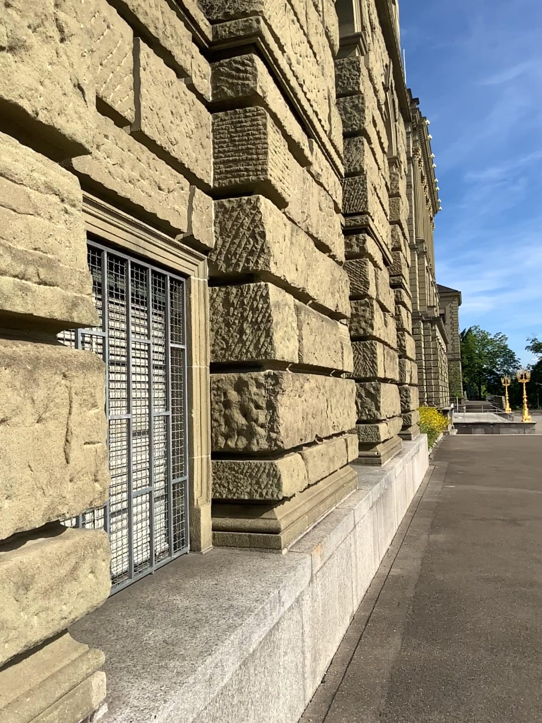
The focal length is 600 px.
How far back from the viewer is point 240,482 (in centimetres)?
335

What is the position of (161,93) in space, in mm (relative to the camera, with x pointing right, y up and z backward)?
(-536, 1280, -2965)

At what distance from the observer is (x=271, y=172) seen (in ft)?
12.2

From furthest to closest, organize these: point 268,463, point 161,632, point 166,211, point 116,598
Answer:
point 268,463 > point 166,211 > point 116,598 > point 161,632

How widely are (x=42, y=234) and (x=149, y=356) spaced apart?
5.55ft

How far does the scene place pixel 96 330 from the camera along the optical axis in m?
2.79

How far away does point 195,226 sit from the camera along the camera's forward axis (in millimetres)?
3326

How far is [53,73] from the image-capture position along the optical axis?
159 centimetres

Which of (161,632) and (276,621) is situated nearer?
(161,632)

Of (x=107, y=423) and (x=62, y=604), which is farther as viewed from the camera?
(x=107, y=423)

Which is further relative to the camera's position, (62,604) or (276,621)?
(276,621)

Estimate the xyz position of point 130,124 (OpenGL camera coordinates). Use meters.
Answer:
(-0.58, 0.94, -2.48)

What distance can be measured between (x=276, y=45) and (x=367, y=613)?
387 cm

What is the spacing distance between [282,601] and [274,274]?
1837mm

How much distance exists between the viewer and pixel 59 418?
1516 mm

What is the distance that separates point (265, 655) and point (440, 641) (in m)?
1.62

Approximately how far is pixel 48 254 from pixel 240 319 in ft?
6.37

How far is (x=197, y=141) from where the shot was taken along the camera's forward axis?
3.35 metres

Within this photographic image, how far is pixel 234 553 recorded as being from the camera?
3156 mm

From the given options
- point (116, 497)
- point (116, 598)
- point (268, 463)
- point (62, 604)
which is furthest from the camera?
point (268, 463)

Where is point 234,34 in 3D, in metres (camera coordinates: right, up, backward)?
(-0.21, 1.86, -3.51)

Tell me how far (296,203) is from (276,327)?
1.10 meters

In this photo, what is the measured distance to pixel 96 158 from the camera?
2.35m
